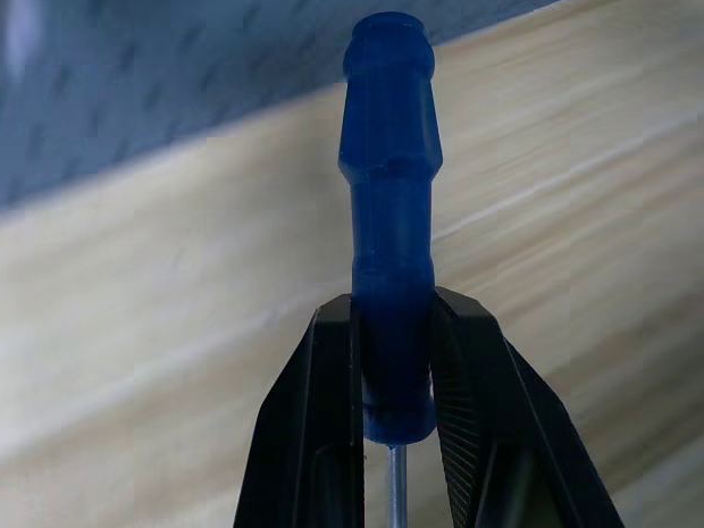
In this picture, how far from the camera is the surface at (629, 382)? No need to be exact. It's about 21 cm away.
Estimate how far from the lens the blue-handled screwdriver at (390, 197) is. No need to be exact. I'd estimate 9 cm.
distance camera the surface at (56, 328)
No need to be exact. 20 cm or so.
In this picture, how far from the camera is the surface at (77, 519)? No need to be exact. It's about 17 cm away.
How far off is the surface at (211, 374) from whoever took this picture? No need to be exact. The surface at (211, 374) sits about 19 cm away.
